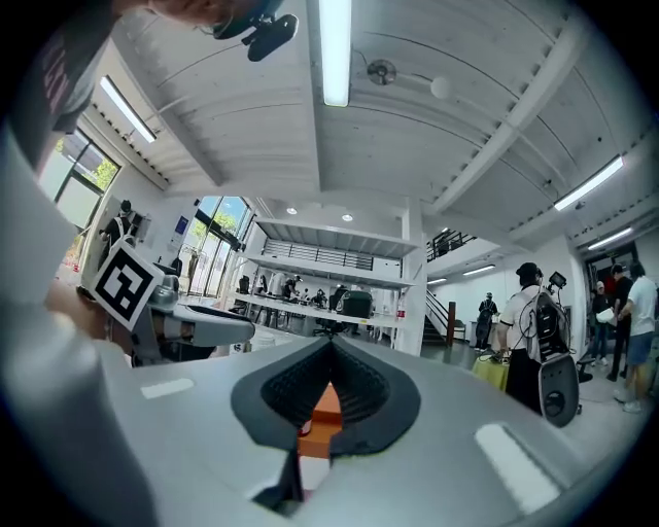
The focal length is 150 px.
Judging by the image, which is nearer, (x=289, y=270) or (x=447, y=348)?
(x=289, y=270)

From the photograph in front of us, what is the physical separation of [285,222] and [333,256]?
6.352 m

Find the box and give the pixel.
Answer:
[321,415]

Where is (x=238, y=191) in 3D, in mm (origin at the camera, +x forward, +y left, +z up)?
(2348, 1628, 1217)

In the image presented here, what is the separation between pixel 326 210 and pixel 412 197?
5.571 meters

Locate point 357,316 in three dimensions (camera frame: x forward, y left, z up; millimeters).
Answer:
(1380, -243, -509)

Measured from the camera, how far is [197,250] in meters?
4.189

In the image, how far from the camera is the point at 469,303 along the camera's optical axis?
375.4 cm

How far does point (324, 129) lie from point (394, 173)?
1.060m

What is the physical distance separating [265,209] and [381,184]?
644.1 cm

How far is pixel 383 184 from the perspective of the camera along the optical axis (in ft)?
6.895

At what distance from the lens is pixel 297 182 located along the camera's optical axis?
231.2 cm

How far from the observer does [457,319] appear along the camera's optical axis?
4023mm

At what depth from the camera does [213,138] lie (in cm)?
151.2

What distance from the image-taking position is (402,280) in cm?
141.7

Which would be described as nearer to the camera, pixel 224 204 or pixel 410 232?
pixel 410 232

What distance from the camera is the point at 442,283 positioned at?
5.124m

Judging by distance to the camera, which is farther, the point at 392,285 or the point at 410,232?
the point at 410,232
